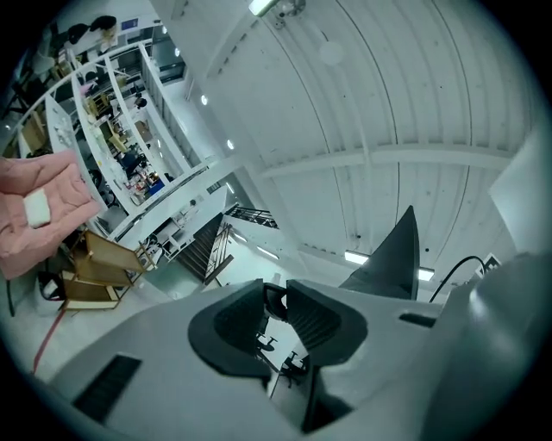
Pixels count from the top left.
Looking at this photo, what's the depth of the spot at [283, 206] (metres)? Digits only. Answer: 2.70
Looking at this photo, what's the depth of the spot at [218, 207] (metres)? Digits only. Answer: 4.01
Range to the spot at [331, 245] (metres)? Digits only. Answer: 2.51
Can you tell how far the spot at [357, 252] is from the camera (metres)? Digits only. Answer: 1.56
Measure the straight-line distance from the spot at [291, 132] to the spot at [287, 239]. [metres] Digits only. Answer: 2.19
